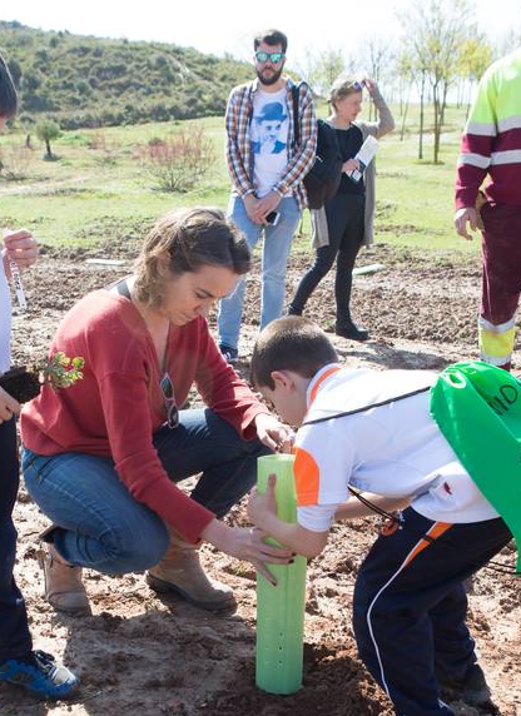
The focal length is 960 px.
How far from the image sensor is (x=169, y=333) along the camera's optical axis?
3.47 metres

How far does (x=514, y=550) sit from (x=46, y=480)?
6.61 ft

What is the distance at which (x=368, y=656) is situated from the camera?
2.61m

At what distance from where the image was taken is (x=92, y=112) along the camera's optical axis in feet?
177

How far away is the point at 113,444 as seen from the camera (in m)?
3.07

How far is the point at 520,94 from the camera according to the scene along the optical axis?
5.26 m

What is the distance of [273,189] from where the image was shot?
669 centimetres

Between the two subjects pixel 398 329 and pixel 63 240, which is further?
pixel 63 240

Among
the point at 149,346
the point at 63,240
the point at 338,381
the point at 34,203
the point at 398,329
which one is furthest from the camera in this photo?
the point at 34,203

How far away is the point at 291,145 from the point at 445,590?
473 centimetres

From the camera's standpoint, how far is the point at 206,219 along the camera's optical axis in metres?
3.10

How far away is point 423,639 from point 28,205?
1702 centimetres

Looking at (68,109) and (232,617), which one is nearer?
(232,617)

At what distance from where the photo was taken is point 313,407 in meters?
2.60

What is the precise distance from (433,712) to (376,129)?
6.32 m

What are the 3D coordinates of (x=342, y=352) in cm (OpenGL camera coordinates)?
(60, 4, -703)

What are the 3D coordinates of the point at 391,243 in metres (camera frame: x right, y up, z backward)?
(1.62, 1.41, -12.08)

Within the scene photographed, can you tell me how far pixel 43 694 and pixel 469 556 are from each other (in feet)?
4.55

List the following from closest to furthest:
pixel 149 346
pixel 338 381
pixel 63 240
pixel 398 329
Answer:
pixel 338 381, pixel 149 346, pixel 398 329, pixel 63 240

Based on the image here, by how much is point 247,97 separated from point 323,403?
4.66 m

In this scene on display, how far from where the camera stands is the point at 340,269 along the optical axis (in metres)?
7.49

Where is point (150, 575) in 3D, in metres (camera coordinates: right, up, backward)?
(-0.42, -0.84, -3.64)

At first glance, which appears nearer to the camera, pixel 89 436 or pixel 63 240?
pixel 89 436
